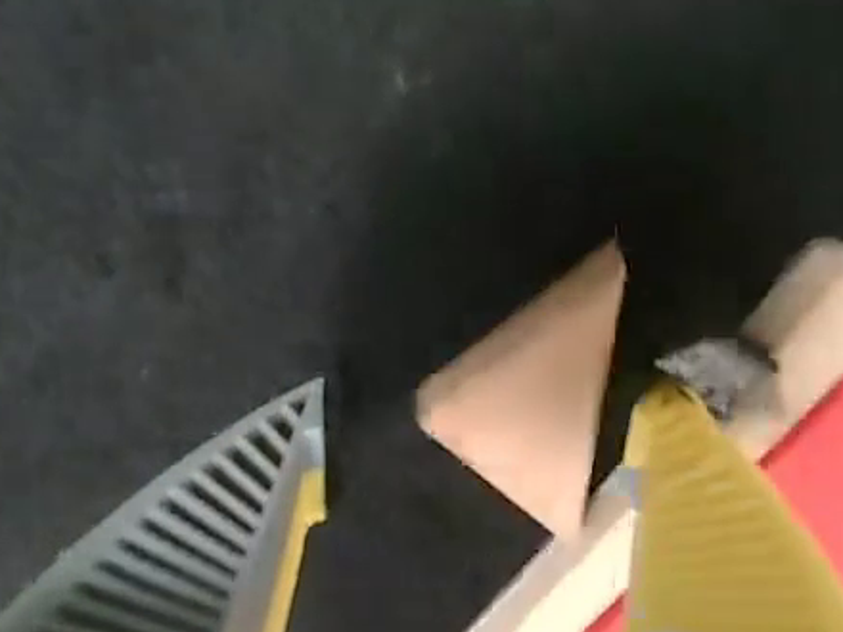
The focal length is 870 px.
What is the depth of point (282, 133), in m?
0.10
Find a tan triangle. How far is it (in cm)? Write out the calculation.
Pixel: (543, 357)
Endpoints: (450, 362), (604, 390)
Span in the image = sqrt((604 - 450)^2 + (390 - 362)^2) = 157 px
True span: about 2.0 cm
Depth = focal length * true span / span in the image = 870 * 2.0 / 157 = 11.1 cm
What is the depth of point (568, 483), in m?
0.12
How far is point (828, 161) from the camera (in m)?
0.10
